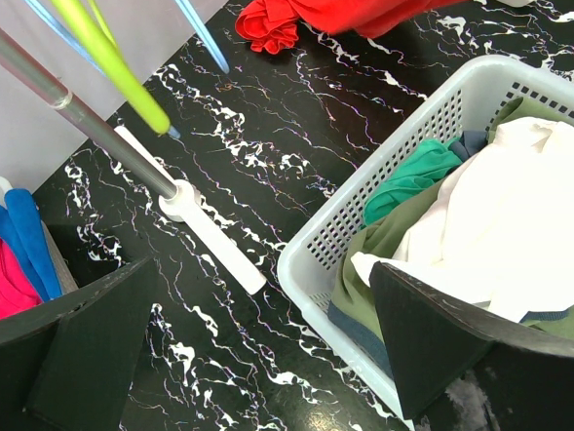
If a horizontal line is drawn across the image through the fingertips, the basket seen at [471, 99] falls above it.
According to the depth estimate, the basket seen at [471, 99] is 43.8 centimeters from the camera.
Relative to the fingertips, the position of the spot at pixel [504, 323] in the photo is lower.
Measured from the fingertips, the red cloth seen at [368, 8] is 43.3 centimeters away.
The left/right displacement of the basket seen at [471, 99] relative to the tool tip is 23.7 centimeters to the right.
